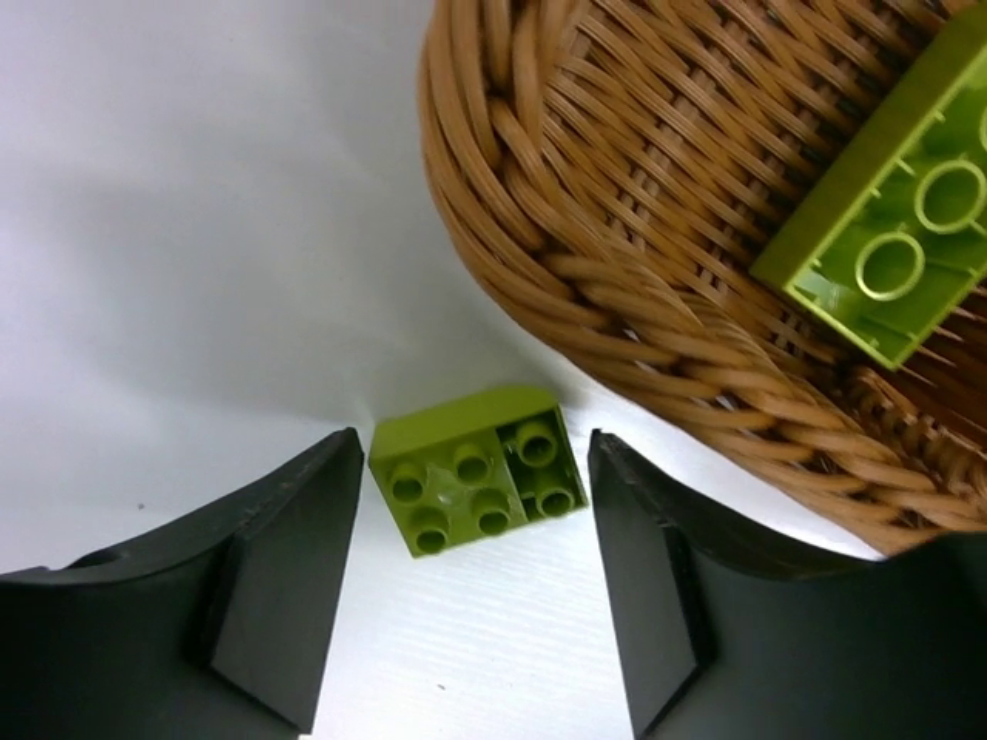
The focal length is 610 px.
Question: Find the depth of the yellow-green lego @ (478, 466).
Answer: 0.146 meters.

Question: Tell me the sideways offset of the yellow-green lego @ (478, 466) relative to the end effector.
Answer: 0.002 meters to the right.

